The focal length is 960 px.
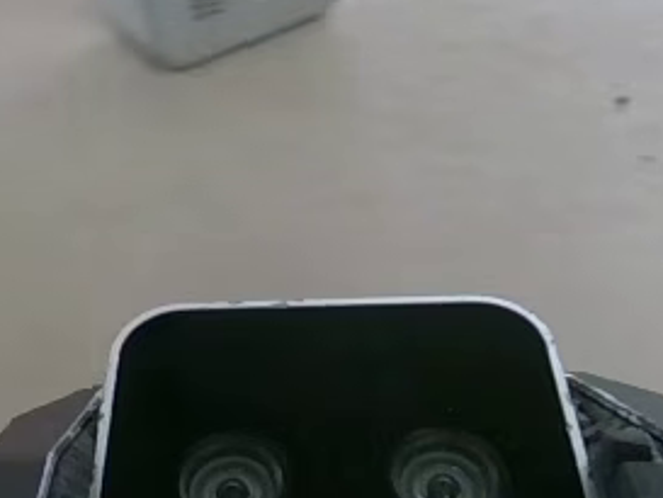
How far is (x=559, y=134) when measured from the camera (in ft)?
0.48

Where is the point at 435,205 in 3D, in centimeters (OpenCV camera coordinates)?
(1.4, -0.6, 13.5)

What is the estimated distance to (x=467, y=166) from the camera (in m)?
0.14

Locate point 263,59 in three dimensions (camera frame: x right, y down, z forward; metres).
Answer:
(-0.012, -0.031, 0.162)

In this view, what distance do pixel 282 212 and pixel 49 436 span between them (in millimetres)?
65

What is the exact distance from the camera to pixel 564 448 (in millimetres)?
79

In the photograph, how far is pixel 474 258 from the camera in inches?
5.01

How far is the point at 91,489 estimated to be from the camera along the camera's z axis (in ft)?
0.23

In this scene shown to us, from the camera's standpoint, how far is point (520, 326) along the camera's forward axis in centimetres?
8.5

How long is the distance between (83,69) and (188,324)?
0.09m

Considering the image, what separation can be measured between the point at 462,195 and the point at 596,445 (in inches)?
2.47

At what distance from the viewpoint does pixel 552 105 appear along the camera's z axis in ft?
0.50

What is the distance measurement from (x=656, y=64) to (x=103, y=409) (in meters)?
0.12

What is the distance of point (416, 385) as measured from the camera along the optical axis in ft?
0.28

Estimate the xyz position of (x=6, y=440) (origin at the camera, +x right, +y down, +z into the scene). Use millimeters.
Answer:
(-26, 15, 74)

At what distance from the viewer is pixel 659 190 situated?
0.450 ft
